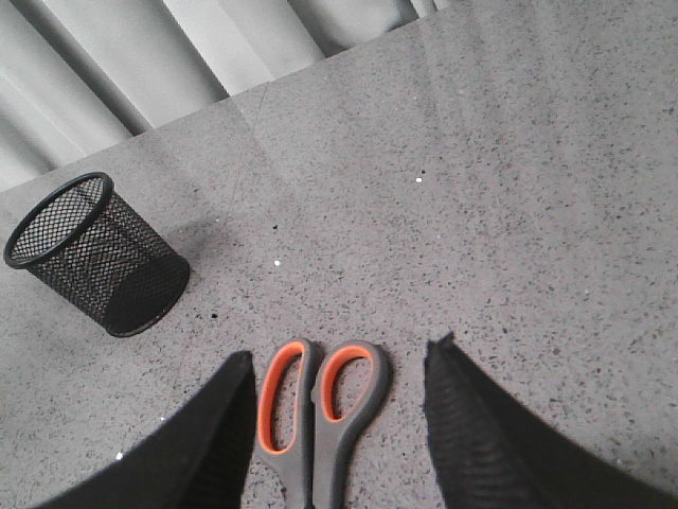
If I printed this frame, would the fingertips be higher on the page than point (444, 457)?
Yes.
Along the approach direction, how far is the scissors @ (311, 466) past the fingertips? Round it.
Moving straight along its axis, the tool tip reaches the level of the scissors @ (311, 466) after 4 in.
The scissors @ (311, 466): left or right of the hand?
To reach the scissors @ (311, 466), the hand has to go left.
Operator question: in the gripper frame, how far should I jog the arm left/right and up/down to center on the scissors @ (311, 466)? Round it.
To line the gripper up with the scissors @ (311, 466) in its own frame, it should move 1 in to the left and 5 in down.
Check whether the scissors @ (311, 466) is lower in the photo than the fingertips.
Yes.
